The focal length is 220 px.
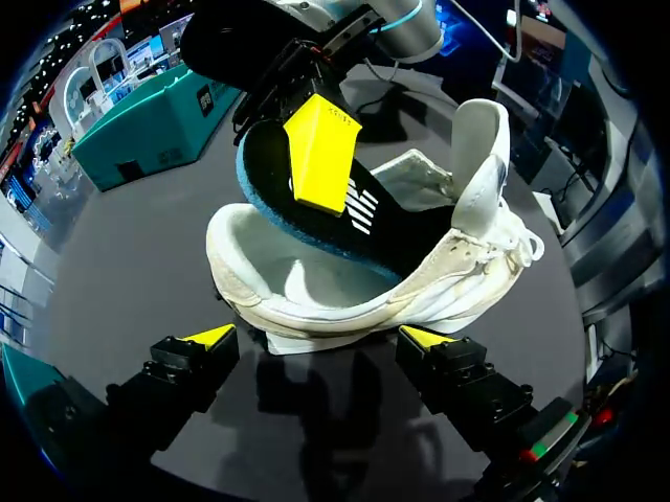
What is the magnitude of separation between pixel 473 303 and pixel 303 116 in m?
0.161

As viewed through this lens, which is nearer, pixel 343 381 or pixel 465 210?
pixel 465 210

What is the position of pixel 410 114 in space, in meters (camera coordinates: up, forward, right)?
(0.281, 0.376, 0.176)

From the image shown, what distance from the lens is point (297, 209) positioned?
0.226ft

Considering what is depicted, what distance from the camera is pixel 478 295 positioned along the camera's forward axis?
134 millimetres

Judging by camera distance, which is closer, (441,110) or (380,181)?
(380,181)

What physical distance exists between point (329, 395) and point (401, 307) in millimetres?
106

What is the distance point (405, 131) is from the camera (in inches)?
13.20

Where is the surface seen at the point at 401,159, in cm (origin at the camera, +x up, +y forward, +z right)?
(5.0, 11.0, 4.1)

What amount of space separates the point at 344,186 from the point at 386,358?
0.150 metres

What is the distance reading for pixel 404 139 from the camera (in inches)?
12.58

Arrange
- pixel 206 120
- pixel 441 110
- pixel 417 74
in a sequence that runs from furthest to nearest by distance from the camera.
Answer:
pixel 417 74 → pixel 441 110 → pixel 206 120

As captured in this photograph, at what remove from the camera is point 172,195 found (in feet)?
0.866

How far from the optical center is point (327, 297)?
0.613ft

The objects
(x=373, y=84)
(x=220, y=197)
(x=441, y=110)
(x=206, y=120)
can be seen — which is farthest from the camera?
(x=373, y=84)

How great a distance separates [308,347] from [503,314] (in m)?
0.205

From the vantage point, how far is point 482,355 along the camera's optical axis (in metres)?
0.062

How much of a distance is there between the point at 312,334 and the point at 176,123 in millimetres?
338

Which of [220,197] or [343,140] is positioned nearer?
[343,140]

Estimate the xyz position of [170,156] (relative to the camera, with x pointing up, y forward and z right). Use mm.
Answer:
(154, 276, -260)

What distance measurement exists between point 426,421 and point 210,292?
0.766ft

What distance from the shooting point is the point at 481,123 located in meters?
0.074

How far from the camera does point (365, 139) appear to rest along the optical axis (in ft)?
1.033
